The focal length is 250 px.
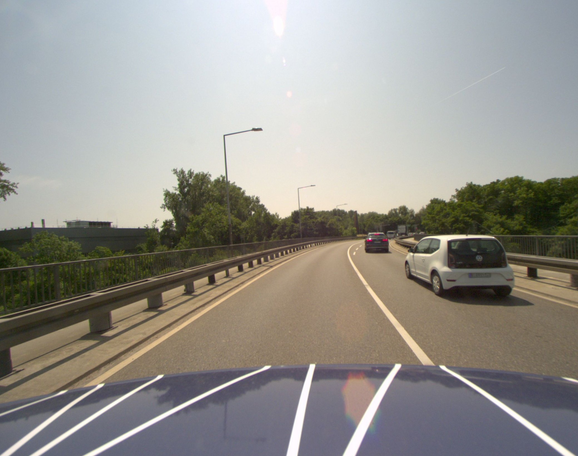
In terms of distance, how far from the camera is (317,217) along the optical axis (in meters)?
64.3

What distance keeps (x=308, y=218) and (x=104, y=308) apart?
59244mm

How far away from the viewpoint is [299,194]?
3779 cm

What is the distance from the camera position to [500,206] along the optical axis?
6929 centimetres

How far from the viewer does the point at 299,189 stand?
37.8 meters

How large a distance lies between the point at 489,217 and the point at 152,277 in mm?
78424

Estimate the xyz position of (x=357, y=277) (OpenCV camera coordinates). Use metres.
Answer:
(2.68, 1.92, 9.57)

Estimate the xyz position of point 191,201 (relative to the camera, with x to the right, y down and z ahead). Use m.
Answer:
(-30.21, -8.14, 83.30)

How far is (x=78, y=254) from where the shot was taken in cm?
5304

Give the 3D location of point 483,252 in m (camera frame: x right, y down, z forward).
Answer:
(3.60, 0.46, 4.34)

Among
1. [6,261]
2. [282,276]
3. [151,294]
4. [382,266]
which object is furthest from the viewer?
[6,261]

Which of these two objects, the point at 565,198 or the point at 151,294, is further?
the point at 565,198

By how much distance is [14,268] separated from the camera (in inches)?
2144

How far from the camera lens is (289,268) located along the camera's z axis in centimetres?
1287

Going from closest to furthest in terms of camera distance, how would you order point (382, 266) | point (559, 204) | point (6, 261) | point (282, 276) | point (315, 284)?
point (315, 284), point (282, 276), point (382, 266), point (6, 261), point (559, 204)

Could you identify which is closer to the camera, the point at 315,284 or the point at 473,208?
the point at 315,284

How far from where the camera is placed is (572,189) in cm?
6736

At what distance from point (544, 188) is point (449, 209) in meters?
29.5

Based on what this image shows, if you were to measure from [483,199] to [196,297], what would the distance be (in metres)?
89.0

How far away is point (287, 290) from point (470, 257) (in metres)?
4.99

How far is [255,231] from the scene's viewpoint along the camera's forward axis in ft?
228

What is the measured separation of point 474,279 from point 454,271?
0.65 meters

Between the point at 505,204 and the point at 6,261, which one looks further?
the point at 505,204
